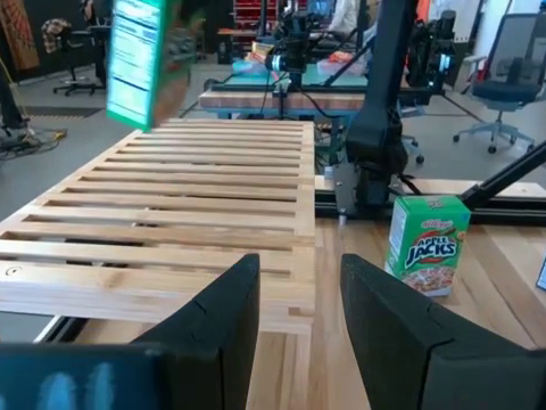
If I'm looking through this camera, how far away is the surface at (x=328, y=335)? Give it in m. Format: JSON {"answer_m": 0.406}
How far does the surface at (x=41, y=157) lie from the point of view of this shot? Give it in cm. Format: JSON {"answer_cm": 335.1}
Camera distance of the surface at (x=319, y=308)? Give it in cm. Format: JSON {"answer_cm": 44.5}
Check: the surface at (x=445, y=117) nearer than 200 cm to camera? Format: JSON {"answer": false}
